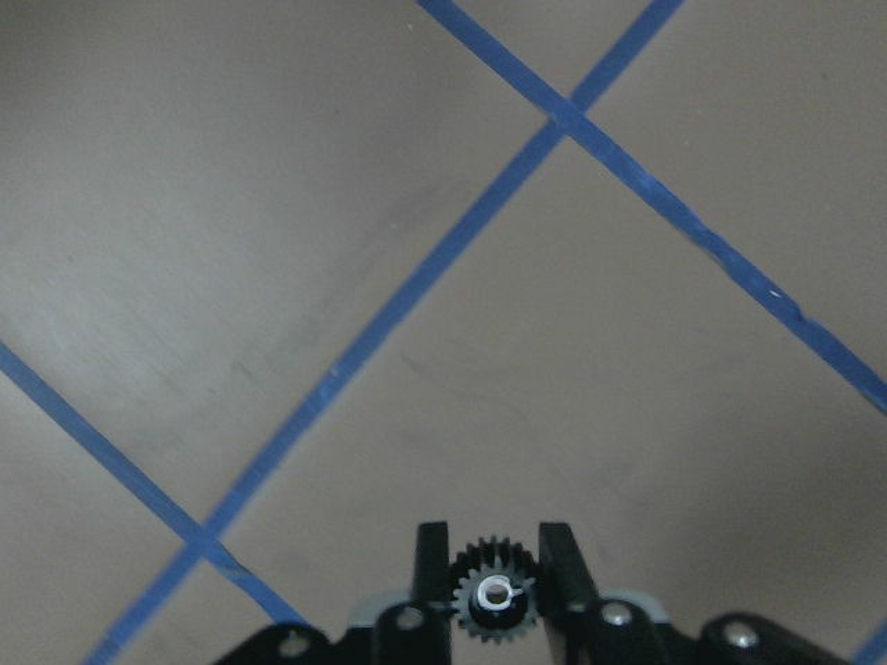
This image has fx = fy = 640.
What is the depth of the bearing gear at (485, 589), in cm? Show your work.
Actual size ≈ 1.6 cm
Endpoints: (454, 590), (534, 588)
Size in pixels = sqrt((534 - 454)^2 + (590 - 588)^2) = 80 px
Distance = focal length * actual size / size in pixels = 640 * 1.6 / 80 = 12.8 cm
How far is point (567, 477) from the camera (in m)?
0.27
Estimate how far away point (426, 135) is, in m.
0.27
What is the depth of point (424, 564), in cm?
13.5
